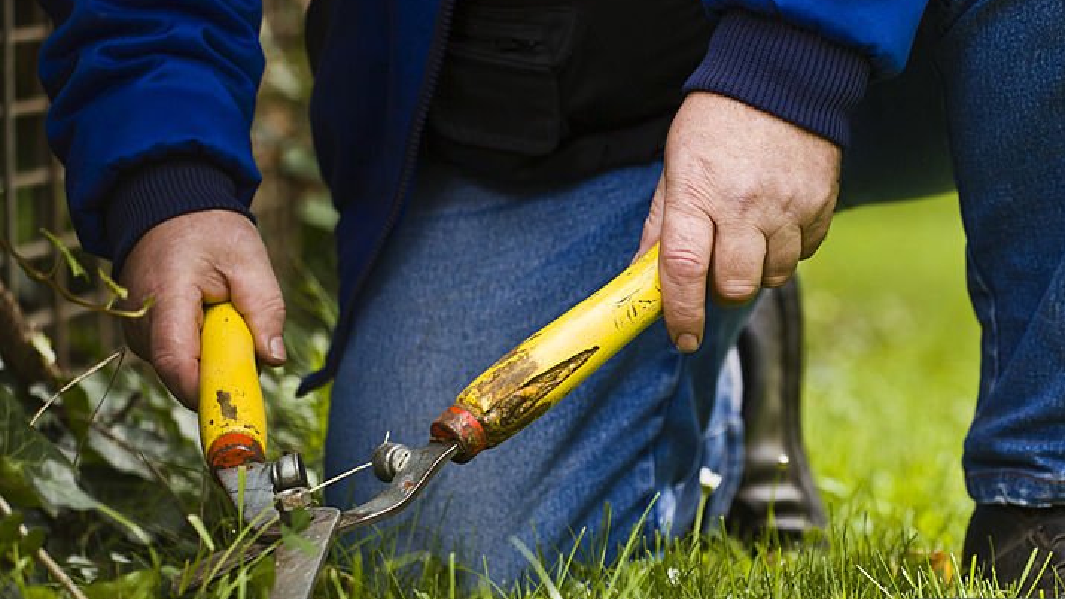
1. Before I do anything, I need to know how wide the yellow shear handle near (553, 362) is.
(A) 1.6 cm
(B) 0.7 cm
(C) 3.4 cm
C
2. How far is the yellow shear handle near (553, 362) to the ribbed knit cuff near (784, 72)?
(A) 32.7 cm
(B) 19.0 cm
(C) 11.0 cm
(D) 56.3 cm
B
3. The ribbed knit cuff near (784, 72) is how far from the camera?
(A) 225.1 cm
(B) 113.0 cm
B
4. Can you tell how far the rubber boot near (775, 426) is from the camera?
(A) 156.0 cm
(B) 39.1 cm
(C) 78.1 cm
A
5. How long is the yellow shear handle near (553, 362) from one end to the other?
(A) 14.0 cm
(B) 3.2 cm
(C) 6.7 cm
A
